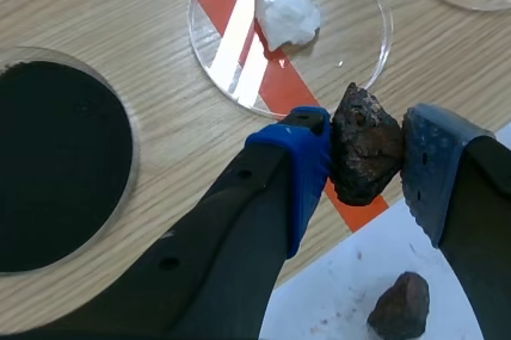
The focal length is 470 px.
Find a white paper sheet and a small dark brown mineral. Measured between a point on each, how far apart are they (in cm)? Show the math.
White paper sheet: pixel (318, 311), depth: about 19.2 cm
Small dark brown mineral: pixel (398, 317), depth: about 18.0 cm
Gap across the image: about 3.1 cm
Depth gap = 19.2 - 18.0 = 1.2 cm
Straight-line distance = sqrt(gap across the image^2 + depth gap^2) = sqrt(3.1^2 + 1.2^2) = 3.3 cm
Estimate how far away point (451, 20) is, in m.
0.241
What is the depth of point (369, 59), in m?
0.227
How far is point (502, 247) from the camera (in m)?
0.096
